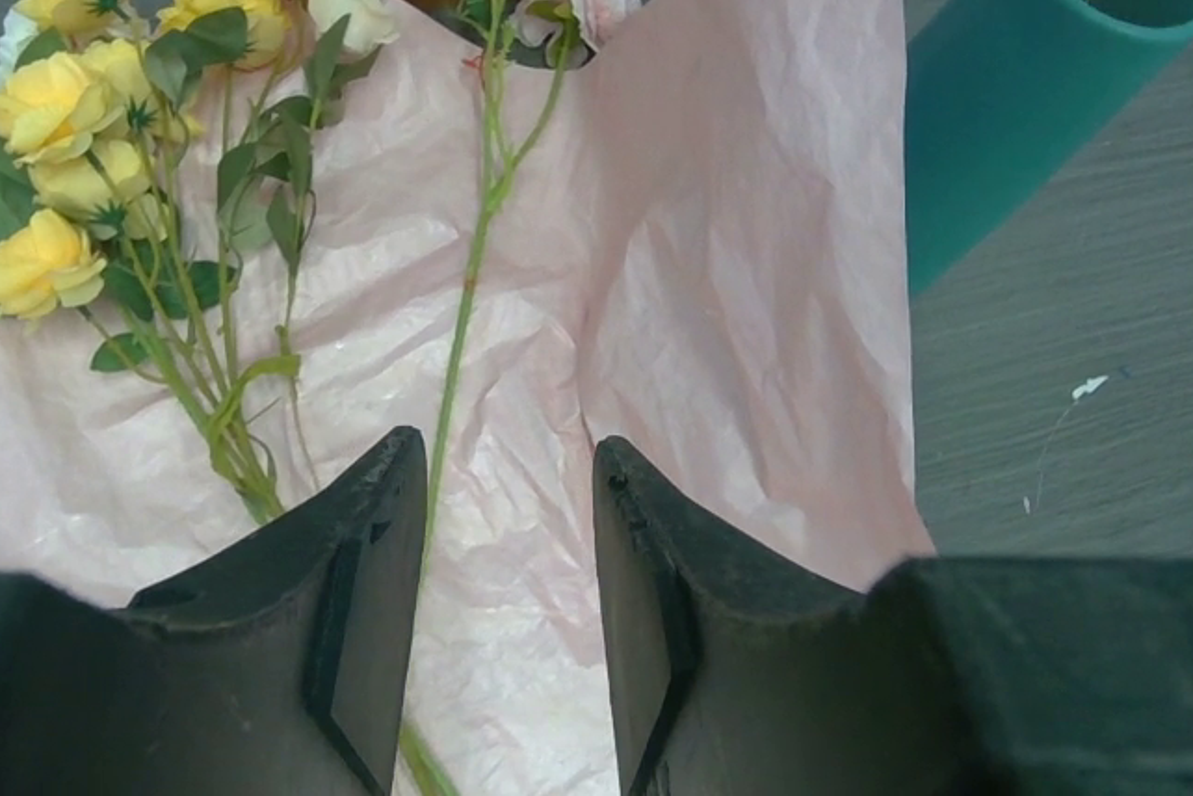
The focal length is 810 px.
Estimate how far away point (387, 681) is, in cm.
10.3
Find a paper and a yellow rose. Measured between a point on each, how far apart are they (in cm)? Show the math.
Paper: at (690, 313), depth ≈ 34.6 cm
Yellow rose: at (39, 276), depth ≈ 35.5 cm
Offset across the image ≈ 28.8 cm
Depth offset = 35.5 − 34.6 = 0.9 cm
Straight-line distance = √(offset across the image² + depth offset²) = √(28.8² + 0.9²) = 28.8 cm
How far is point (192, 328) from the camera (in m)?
0.400
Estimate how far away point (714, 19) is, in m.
0.292
